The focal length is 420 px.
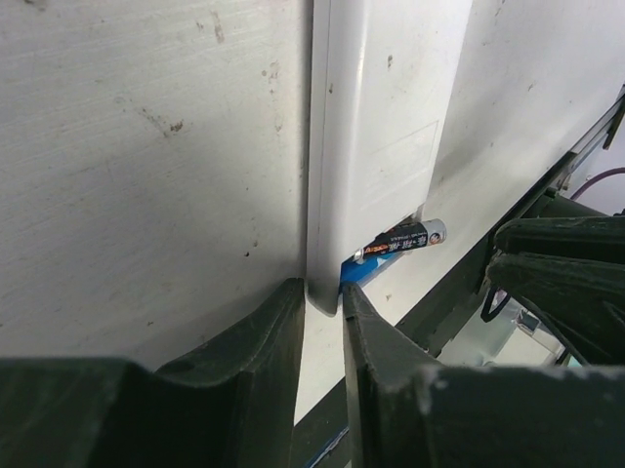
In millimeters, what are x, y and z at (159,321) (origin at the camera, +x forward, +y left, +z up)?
(113, 40, -23)

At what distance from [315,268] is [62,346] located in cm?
7.6

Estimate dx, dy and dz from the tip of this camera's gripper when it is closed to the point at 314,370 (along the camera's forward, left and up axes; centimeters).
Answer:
(5.1, 0.3, -4.6)

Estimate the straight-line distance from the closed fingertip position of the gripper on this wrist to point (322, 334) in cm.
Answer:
4.8

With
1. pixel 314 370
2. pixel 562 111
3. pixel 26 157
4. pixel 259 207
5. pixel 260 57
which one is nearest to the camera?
pixel 26 157

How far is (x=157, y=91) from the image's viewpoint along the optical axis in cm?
8.4

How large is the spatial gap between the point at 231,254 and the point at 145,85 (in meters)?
0.053

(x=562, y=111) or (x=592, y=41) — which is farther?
(x=562, y=111)

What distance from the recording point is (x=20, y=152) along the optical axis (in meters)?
0.072

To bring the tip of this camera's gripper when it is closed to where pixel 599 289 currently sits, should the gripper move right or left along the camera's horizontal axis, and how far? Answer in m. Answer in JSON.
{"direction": "right", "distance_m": 0.087}

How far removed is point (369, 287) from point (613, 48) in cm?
34.7

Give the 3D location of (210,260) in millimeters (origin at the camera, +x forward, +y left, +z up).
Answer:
(116, 27, -7)

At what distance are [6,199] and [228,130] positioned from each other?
0.150 ft

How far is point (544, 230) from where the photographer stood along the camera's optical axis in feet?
0.492

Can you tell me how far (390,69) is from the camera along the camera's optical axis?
10.5 centimetres

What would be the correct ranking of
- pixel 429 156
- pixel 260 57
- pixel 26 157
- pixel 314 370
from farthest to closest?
1. pixel 314 370
2. pixel 429 156
3. pixel 260 57
4. pixel 26 157

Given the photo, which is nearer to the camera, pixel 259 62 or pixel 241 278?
pixel 259 62

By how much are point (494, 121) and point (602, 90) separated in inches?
10.68

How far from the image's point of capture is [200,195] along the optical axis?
104 millimetres

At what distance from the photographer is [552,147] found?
1.168ft

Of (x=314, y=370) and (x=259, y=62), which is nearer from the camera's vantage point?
(x=259, y=62)

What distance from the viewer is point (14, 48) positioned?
0.066 meters

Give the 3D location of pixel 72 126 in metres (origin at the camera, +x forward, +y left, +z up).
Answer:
(0.076, 0.042, 0.019)

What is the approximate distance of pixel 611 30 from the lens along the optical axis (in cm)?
32.4

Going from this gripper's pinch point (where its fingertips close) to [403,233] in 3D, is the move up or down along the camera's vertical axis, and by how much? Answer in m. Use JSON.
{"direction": "up", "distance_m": 0.019}

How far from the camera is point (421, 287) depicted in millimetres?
263

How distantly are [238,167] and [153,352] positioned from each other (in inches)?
2.19
